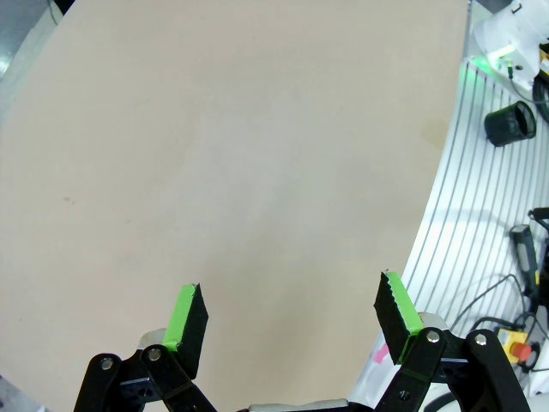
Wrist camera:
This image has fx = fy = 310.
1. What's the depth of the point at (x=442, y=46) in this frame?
Approximately 40.6 centimeters.
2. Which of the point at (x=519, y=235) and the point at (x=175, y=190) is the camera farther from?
The point at (x=519, y=235).
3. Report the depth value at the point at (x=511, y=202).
Approximately 57.2 centimeters.
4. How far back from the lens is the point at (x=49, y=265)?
Approximately 33.2 centimeters.
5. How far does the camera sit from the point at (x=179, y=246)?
Approximately 35.4 centimeters.
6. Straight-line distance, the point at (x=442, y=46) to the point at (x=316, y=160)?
Approximately 30.3 centimeters.
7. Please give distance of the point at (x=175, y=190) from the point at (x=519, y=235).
Approximately 68.9 centimeters.
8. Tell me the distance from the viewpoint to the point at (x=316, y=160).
Approximately 37.5 centimeters.
